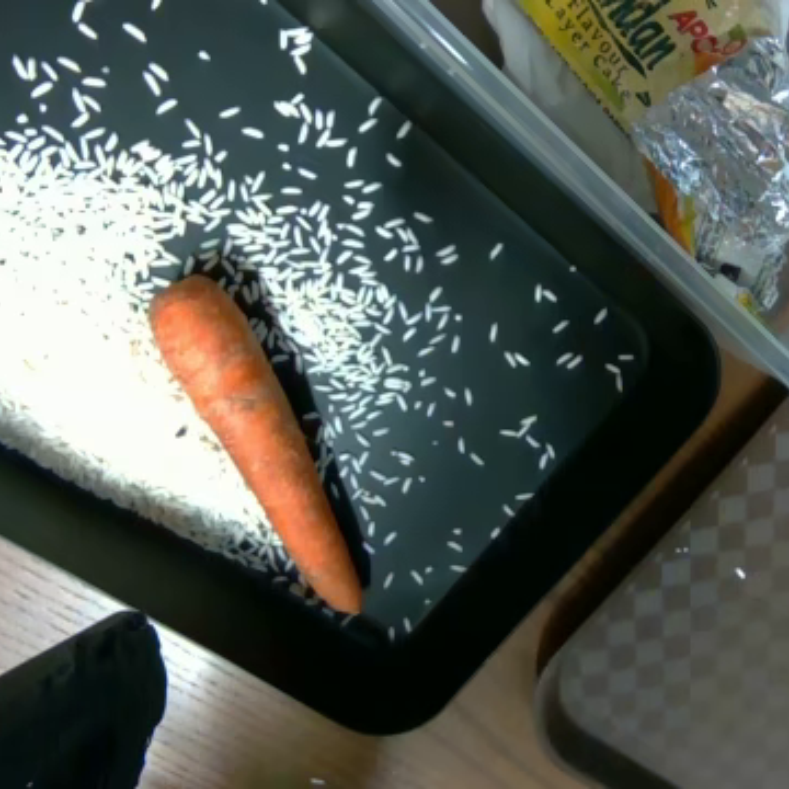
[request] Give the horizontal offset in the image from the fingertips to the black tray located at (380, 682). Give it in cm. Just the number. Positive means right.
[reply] -4.1
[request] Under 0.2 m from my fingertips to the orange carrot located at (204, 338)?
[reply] Yep
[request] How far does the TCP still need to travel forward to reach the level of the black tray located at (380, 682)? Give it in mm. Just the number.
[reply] 133
